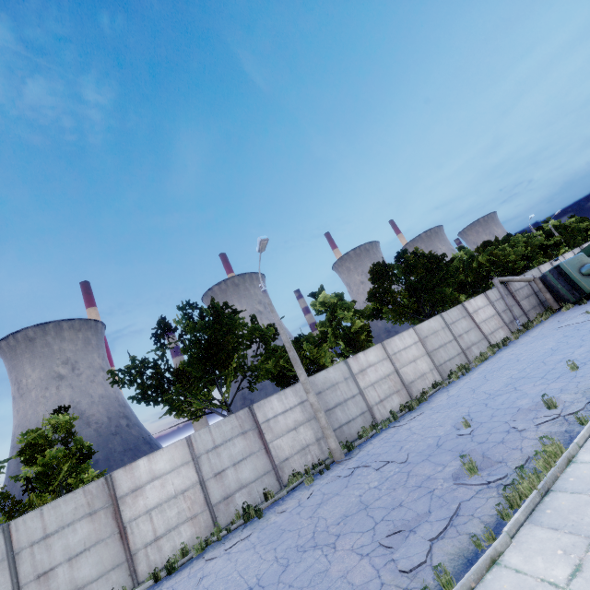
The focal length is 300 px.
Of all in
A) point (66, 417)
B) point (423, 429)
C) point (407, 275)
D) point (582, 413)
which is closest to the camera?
point (582, 413)

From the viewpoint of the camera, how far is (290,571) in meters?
6.91

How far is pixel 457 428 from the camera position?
1034 cm

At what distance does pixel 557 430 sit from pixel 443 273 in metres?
19.6

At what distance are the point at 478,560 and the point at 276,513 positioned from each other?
780 cm

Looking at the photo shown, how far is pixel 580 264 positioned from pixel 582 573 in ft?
84.1

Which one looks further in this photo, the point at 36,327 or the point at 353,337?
the point at 36,327

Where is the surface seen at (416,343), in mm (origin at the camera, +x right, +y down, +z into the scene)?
(7705, 3076, 18750)

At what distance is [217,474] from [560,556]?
1123cm

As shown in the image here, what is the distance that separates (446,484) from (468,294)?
30866 mm

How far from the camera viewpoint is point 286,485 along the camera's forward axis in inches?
508

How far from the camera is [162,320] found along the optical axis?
1734cm

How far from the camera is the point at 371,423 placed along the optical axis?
1545 centimetres

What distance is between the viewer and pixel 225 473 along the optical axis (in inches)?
485

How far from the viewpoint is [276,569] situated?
7.26 metres

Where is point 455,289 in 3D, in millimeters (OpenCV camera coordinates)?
(15422, -574, 28281)

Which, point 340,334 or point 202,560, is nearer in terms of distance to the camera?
point 202,560

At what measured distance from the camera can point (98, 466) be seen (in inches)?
2547

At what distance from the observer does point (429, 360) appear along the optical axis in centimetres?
1852

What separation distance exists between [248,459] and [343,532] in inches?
251

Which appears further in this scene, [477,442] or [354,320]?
[354,320]

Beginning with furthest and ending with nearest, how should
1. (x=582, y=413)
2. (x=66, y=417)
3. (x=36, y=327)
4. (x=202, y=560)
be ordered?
(x=36, y=327), (x=66, y=417), (x=202, y=560), (x=582, y=413)

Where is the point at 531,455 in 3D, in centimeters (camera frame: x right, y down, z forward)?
(553, 376, 690)
